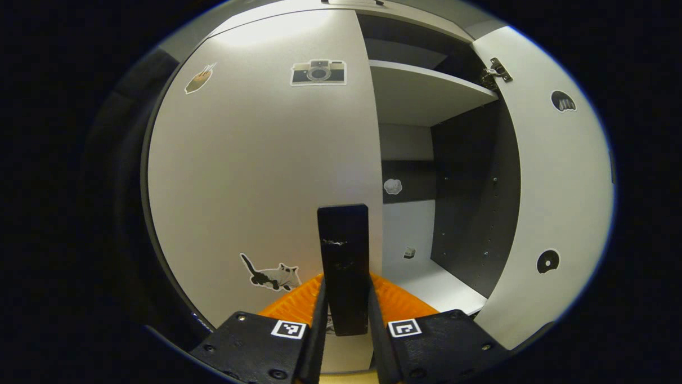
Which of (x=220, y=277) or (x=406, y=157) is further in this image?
(x=406, y=157)

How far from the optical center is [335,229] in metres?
0.101

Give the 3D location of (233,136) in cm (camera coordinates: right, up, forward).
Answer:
(-8.9, 5.2, 12.3)

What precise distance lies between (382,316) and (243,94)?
21.1 centimetres

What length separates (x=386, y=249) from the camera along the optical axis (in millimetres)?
457

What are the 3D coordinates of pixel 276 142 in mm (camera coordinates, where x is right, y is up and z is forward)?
(-49, 43, 126)

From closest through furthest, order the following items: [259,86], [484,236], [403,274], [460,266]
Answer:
[259,86]
[484,236]
[460,266]
[403,274]

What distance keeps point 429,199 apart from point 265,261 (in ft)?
1.436

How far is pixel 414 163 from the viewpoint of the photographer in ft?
1.428

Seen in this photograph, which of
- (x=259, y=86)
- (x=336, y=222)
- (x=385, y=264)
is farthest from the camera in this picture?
(x=385, y=264)

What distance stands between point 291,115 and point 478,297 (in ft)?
1.529

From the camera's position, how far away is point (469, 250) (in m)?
0.300

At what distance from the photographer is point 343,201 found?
133mm

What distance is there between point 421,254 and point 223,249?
0.497 meters

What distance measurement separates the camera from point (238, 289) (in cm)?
13.3

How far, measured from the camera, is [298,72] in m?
0.123

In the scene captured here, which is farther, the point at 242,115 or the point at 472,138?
the point at 472,138

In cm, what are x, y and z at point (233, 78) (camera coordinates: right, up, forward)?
(-10.6, 12.6, 11.8)

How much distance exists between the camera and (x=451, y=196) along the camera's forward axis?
37.7cm

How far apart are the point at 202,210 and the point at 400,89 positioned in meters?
0.310

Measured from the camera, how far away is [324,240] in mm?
101

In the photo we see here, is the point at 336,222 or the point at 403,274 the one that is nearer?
the point at 336,222

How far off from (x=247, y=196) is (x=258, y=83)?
115 millimetres
